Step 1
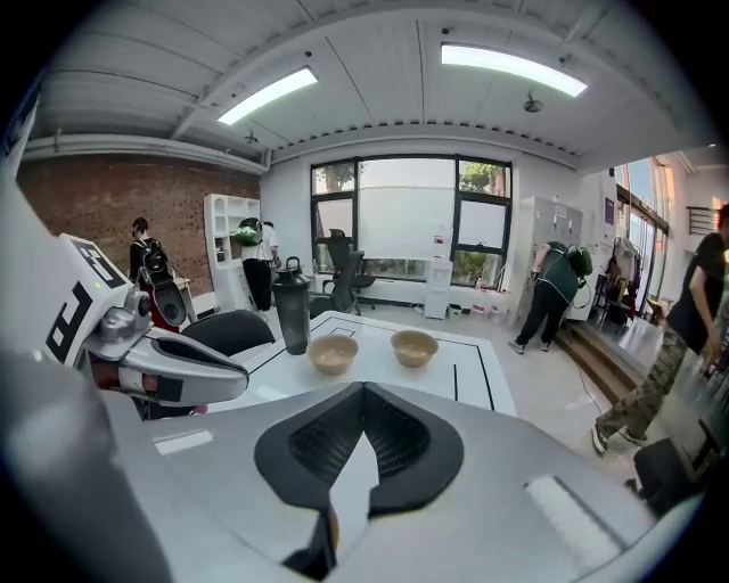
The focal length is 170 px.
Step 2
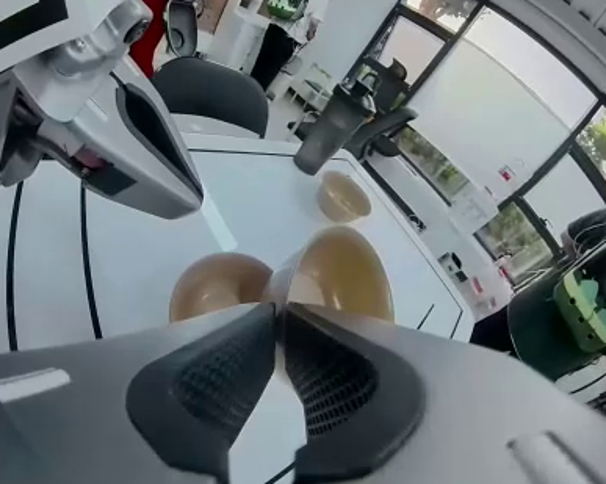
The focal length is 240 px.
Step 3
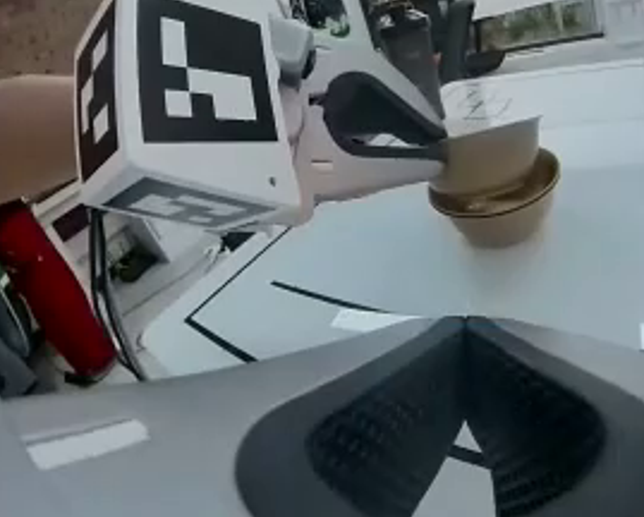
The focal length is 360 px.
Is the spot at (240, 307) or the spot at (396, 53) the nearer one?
the spot at (240, 307)
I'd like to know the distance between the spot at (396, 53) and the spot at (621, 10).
2.25 m
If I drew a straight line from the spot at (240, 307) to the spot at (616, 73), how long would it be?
0.70 m
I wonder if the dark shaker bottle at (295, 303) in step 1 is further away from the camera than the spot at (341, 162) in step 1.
nope
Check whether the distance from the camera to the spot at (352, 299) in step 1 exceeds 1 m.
yep
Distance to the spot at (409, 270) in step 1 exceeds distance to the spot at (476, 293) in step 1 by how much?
0.78 m
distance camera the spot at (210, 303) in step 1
2.35 m
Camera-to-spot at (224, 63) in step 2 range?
2.15 m
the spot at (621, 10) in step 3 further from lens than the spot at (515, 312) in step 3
yep
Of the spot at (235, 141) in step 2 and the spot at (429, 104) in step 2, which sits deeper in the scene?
the spot at (429, 104) in step 2
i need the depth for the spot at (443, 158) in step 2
2.63 m
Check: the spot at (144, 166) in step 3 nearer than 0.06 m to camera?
nope
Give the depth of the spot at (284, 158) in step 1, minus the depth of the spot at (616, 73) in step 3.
2.16 m
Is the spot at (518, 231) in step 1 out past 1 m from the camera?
yep
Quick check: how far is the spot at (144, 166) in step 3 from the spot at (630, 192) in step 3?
0.36 m
